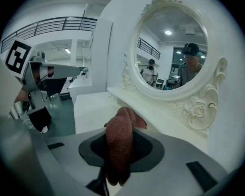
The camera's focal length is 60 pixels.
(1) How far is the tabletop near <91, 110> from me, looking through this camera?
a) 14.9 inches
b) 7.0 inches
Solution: a
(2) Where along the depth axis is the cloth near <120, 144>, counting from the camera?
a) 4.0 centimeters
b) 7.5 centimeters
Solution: b
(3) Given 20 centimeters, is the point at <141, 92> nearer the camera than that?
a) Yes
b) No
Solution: b
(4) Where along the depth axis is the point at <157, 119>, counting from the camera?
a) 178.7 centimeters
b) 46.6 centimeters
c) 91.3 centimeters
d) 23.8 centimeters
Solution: d
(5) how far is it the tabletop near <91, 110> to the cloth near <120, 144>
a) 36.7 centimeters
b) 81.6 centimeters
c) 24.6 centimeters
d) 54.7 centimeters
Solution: a
